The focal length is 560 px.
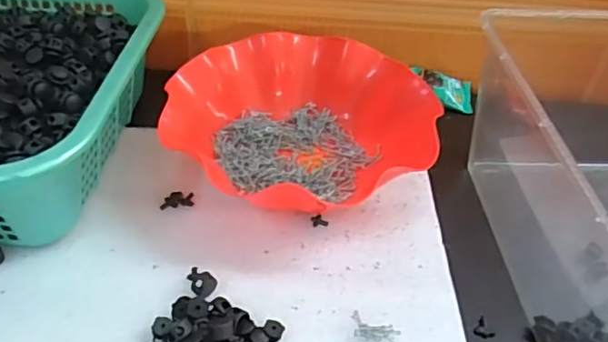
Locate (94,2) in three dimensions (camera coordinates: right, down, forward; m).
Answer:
(-0.213, -0.171, 0.559)

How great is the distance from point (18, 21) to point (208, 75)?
0.194 meters

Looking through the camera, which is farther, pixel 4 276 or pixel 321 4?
pixel 321 4

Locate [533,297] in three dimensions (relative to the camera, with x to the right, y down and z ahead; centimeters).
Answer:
(16.8, 9.3, 41.4)

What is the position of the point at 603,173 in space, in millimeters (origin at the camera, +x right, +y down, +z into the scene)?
(284, 2, 536)

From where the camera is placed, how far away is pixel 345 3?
582 millimetres

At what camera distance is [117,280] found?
0.402m

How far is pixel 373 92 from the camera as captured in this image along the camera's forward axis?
0.532 m

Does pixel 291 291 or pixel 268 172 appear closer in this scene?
pixel 291 291

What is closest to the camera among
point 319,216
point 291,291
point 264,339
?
point 264,339

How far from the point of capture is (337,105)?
549mm

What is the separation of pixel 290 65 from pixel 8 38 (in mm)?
258

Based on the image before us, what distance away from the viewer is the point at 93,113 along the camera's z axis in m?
0.383

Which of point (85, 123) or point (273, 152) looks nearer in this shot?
point (85, 123)

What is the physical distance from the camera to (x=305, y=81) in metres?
0.552

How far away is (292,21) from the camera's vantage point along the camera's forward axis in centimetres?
59.8

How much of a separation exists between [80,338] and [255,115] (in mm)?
255

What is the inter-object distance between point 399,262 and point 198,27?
339mm

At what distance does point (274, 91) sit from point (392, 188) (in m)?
0.157

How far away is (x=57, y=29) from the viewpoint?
1.710 feet

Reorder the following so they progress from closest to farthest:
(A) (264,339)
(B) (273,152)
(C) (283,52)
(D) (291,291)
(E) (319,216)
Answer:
(A) (264,339)
(D) (291,291)
(E) (319,216)
(B) (273,152)
(C) (283,52)

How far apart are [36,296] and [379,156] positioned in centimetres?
29.9

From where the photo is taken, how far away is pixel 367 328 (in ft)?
1.250
